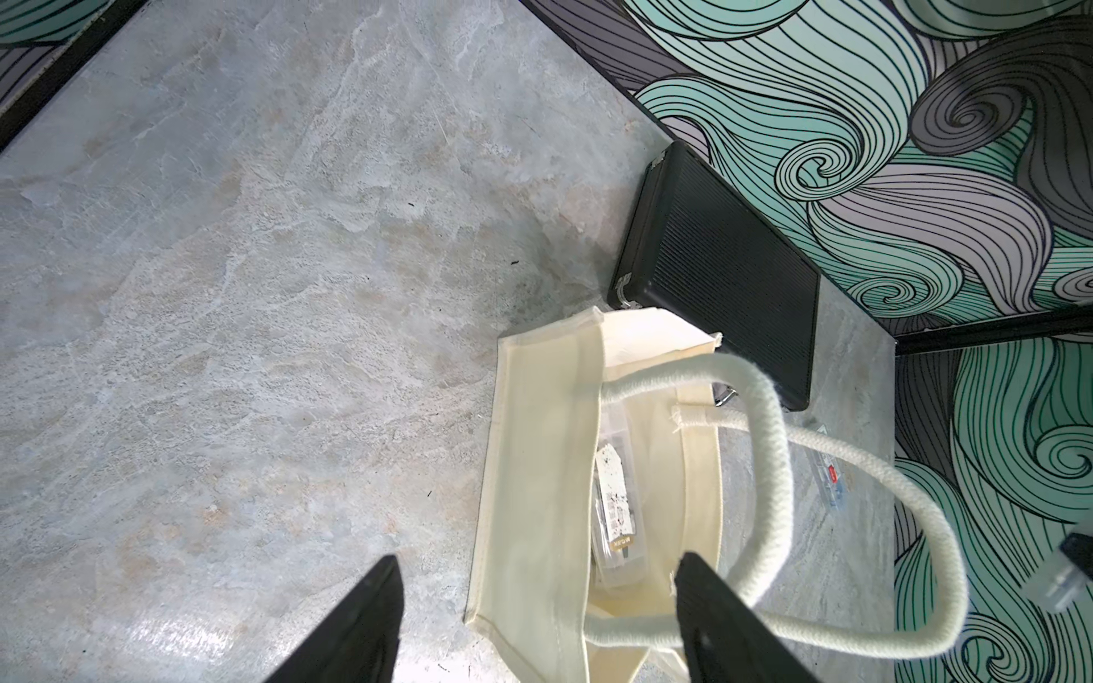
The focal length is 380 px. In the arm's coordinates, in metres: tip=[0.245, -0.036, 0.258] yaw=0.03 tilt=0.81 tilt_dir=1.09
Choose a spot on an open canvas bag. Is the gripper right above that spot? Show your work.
Open canvas bag: pixel (538, 442)
Spot straight below the gripper: (398, 475)
Offset right in the picture ≈ 0.084 m
Offset up in the picture ≈ 0.025 m
Picture right, in the arm's axes = (cos(yaw), sin(yaw)) = (cos(0.03), sin(0.03)) = (1.000, 0.030)
Picture up, in the arm's axes = (-sin(yaw), cos(yaw)) = (-0.030, 1.000)
Move = offset right * picture right + offset up * picture up = 0.084 * (1.000, 0.030) + 0.025 * (-0.030, 1.000) = (0.083, 0.028) m
New position = tip + move = (0.245, -0.036) + (0.083, 0.028) = (0.328, -0.008) m
Length of the move = sqrt(0.083^2 + 0.028^2) = 0.088 m
Lined up (within 0.02 m)? 0.088 >= 0.02, so no
